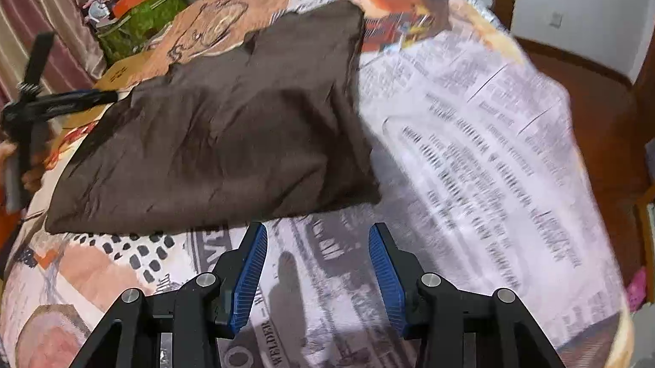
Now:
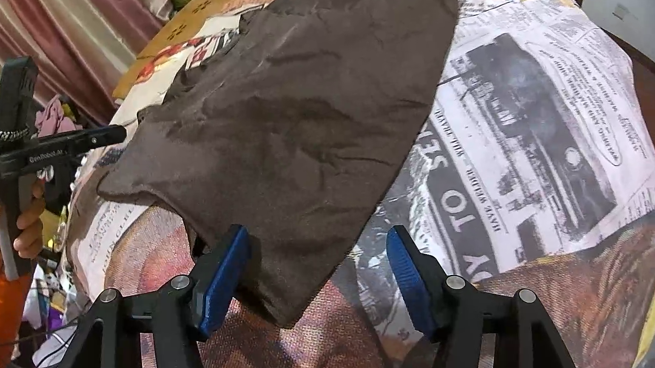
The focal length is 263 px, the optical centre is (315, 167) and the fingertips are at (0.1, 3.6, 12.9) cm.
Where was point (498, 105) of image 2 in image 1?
[321, 231]
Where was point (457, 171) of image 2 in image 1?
[250, 323]
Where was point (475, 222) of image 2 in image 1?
out of view
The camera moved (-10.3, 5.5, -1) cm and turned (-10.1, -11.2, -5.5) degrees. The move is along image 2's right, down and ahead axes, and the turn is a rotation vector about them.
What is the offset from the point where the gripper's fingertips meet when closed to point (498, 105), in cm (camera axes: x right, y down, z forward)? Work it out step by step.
In image 1: (321, 231)
Lens distortion: too large to triangulate
Estimated depth ≈ 15.2 cm
Right of the camera ≈ 13.2 cm
Down from the camera ≈ -4.5 cm
From the fingertips = (right, down, depth) − fingertips = (13.2, -4.5, 15.2) − (0.1, 3.6, 12.9) = (13.1, -8.1, 2.3) cm
Would the fingertips close on that exact spot? no
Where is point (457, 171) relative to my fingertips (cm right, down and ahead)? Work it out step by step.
In image 1: (250, 323)
Lens distortion: too large to triangulate
Estimated depth ≈ 14.5 cm
Right of the camera ≈ 8.7 cm
Down from the camera ≈ 0.2 cm
From the fingertips = (right, down, depth) − fingertips = (8.7, 0.2, 14.5) − (0.1, 3.6, 12.9) = (8.6, -3.4, 1.6) cm
Would the fingertips close on that exact spot? no
